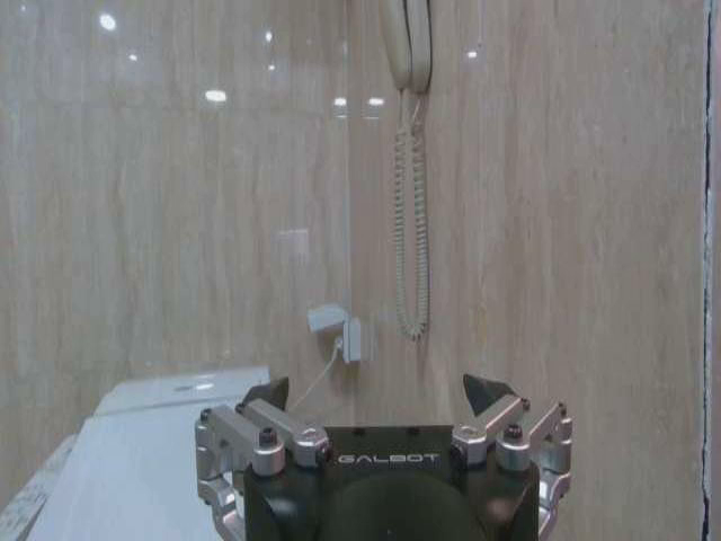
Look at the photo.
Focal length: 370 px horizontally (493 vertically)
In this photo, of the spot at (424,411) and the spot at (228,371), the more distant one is the spot at (228,371).
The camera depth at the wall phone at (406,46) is 522 mm.
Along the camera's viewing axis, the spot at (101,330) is 1002 mm out.
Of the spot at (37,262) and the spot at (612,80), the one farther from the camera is the spot at (37,262).
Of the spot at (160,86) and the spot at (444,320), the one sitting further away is the spot at (160,86).
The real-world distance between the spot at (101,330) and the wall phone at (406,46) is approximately 985 mm.
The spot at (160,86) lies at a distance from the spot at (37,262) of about 480 mm.
